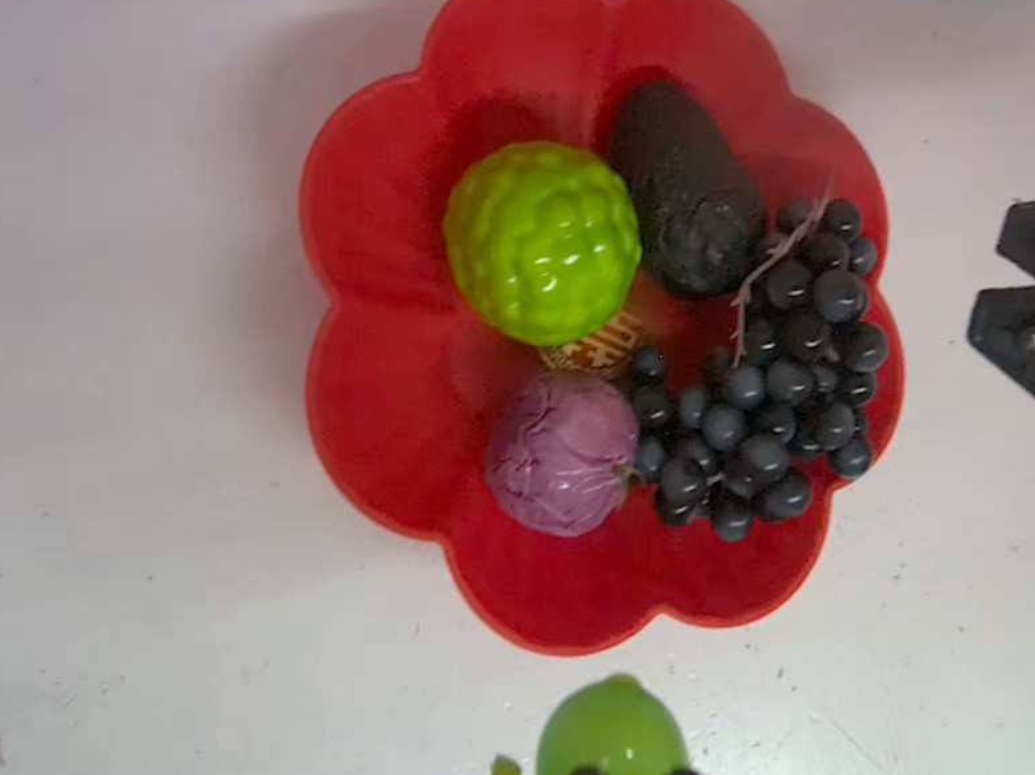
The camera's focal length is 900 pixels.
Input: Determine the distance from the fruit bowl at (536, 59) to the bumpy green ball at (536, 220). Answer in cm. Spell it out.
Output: eight centimetres
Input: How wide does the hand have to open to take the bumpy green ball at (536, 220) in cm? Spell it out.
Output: seven centimetres
